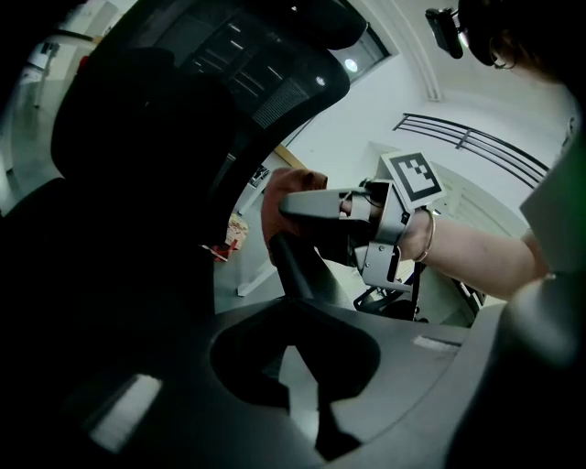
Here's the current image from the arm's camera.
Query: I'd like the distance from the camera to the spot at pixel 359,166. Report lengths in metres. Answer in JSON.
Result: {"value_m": 2.89}
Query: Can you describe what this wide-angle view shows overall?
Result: A person's arm reaches in from the right with a metal gripper device on the hand, holding a reddish-brown item against a dark bar. A black office chair with a mesh back fills much of the left side. Behind them is a bright indoor space with white walls and a dark railing.
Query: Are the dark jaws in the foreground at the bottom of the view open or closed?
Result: They look open, with a gap between them.
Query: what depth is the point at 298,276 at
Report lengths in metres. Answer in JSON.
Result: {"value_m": 0.14}
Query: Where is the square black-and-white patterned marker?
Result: It is on the metal device worn on the person's hand.
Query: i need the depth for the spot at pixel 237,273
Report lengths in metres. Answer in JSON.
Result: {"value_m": 0.88}
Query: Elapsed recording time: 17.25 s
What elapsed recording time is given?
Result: 17.25 s
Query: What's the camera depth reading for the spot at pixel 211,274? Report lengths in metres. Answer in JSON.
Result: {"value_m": 0.29}
